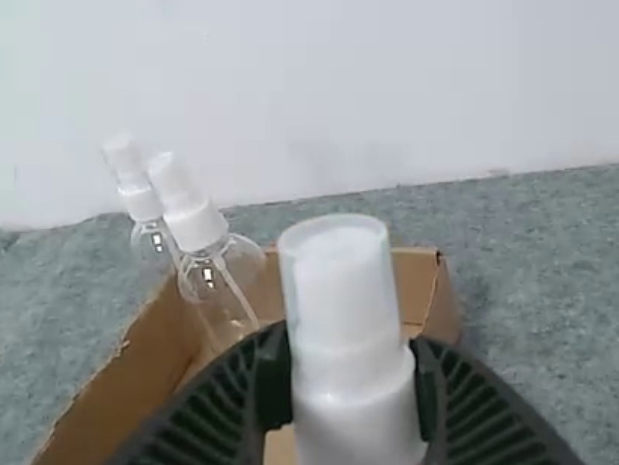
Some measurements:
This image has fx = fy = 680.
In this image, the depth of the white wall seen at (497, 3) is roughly 0.498 m.
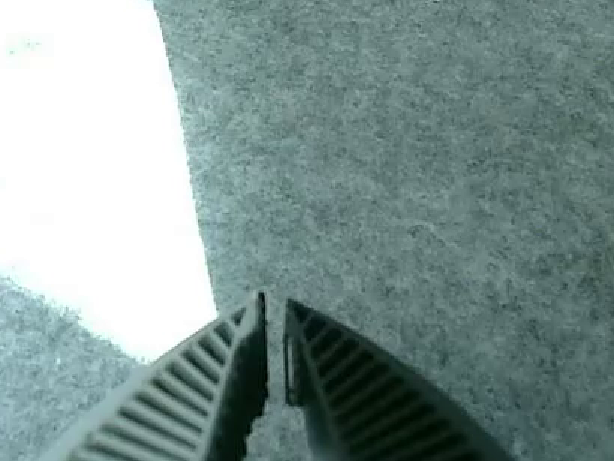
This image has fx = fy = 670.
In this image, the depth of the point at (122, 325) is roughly 0.238 m.
